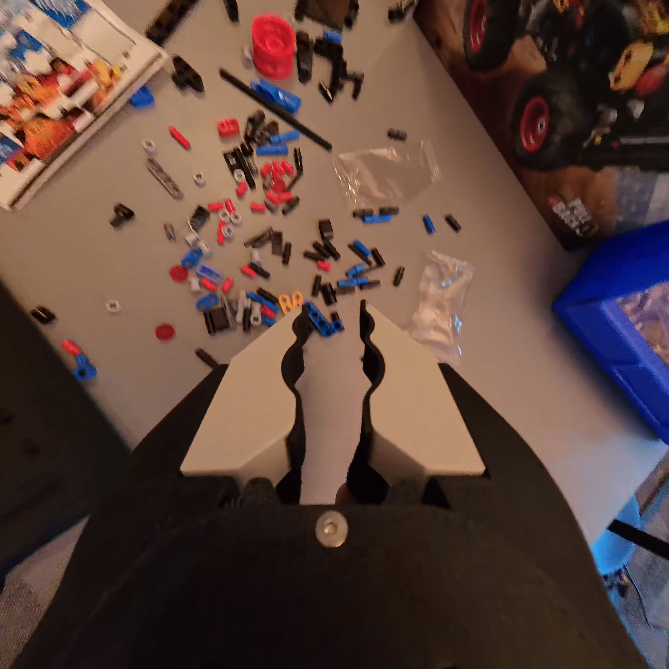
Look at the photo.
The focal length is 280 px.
The distance between the lens and the surface at (202, 100) is 20.4 cm.
The distance between the lens and the surface at (356, 124) is 23.1 cm.
The distance between the lens and the surface at (555, 433) is 25.1 cm.
The distance between the lens and the surface at (291, 130) is 21.8 cm.
The distance between the lens and the surface at (577, 350) is 26.5 cm.
The distance between the lens and the surface at (33, 364) is 15.6 cm.
Looking through the camera, the surface at (228, 179) is about 20.4 cm away.
